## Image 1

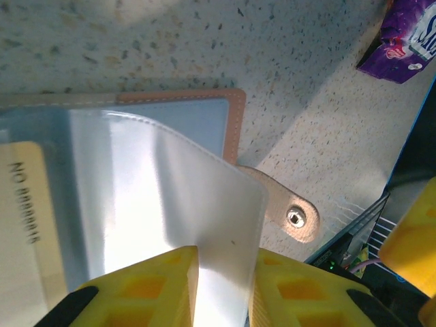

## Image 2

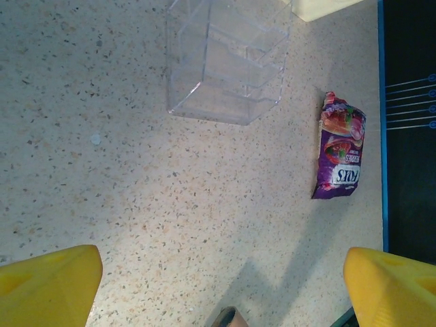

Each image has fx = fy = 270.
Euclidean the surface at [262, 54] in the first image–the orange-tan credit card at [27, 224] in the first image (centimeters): 11.4
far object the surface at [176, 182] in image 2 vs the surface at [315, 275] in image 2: surface at [315, 275] in image 2
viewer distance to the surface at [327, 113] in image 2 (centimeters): 39.9
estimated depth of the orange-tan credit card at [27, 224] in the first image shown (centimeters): 7.4
